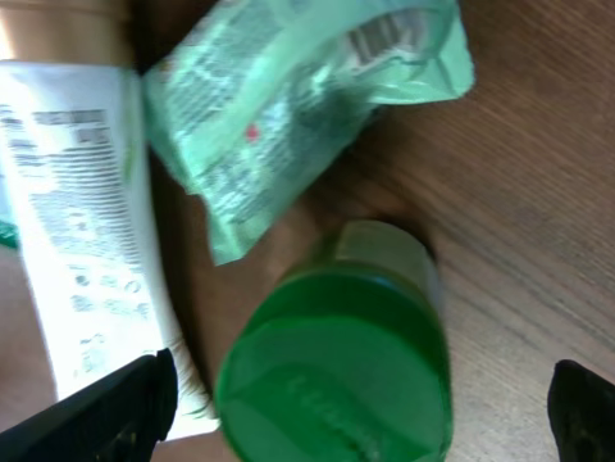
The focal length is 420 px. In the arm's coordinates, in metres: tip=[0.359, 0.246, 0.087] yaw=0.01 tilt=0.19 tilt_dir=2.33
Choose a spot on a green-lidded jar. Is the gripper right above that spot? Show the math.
Green-lidded jar: pixel (332, 393)
Going straight down, the gripper lands at: (356, 362)
Error right in the image ≈ -0.006 m
Error up in the image ≈ -0.010 m
Image right, in the arm's axes = (cos(yaw), sin(yaw)) = (cos(0.01), sin(0.01)) = (1.000, 0.010)
Image up, in the arm's axes = (-sin(yaw), cos(yaw)) = (-0.010, 1.000)
Move = error right × image right + error up × image up = -0.006 × (1.000, 0.010) + (-0.010) × (-0.010, 1.000) = (-0.006, -0.010) m
Target = tip + move = (0.359, 0.246) + (-0.006, -0.010) = (0.353, 0.236) m
Distance to move = √((-0.006)² + (-0.010)²) = 0.012 m
Lined up (within 0.02 m)? 0.012 < 0.02, so yes
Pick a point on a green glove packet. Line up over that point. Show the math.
Green glove packet: pixel (267, 90)
Going straight down, the gripper lands at: (356, 362)
Error right in the image ≈ -0.035 m
Error up in the image ≈ 0.064 m
Image right, in the arm's axes = (cos(yaw), sin(yaw)) = (cos(0.01), sin(0.01)) = (1.000, 0.010)
Image up, in the arm's axes = (-sin(yaw), cos(yaw)) = (-0.010, 1.000)
Move = error right × image right + error up × image up = -0.035 × (1.000, 0.010) + 0.064 × (-0.010, 1.000) = (-0.036, 0.064) m
Target = tip + move = (0.359, 0.246) + (-0.036, 0.064) = (0.323, 0.310) m
Distance to move = √((-0.036)² + 0.064²) = 0.073 m
Already lined up (within 0.02 m)? 0.073 ≥ 0.02, so no
